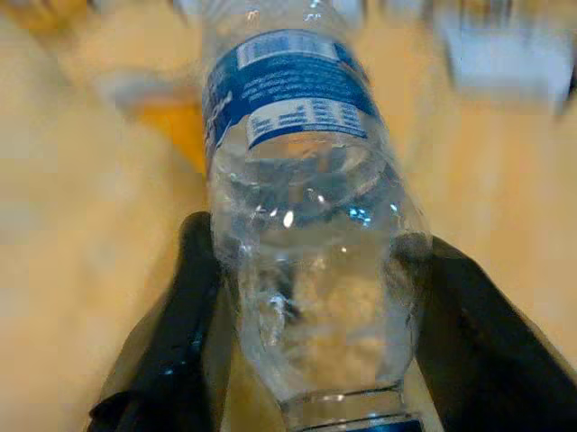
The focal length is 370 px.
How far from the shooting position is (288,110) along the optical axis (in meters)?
0.090

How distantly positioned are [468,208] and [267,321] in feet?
0.410

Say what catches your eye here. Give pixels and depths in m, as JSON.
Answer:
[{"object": "blue label", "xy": [289, 85], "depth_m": 0.094}]

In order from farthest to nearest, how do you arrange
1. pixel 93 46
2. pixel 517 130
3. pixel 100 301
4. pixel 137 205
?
pixel 93 46, pixel 517 130, pixel 137 205, pixel 100 301

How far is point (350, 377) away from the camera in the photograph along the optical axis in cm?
7.5

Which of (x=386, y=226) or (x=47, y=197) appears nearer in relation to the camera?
(x=386, y=226)

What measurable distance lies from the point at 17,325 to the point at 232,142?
2.81 inches

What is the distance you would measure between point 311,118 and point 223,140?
2.4 cm

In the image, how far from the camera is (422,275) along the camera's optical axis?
81 mm

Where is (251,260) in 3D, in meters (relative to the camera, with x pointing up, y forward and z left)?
(-0.010, 0.076, 0.008)

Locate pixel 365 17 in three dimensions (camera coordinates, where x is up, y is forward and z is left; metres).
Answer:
(0.154, 0.286, -0.061)

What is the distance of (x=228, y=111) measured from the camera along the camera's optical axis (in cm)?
9.8

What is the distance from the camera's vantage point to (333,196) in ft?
0.268

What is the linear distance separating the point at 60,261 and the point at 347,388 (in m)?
0.085

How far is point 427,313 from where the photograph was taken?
0.080m

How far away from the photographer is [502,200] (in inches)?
6.61

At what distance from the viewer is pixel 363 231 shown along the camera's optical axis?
0.079m

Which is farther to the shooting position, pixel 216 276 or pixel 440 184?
pixel 440 184
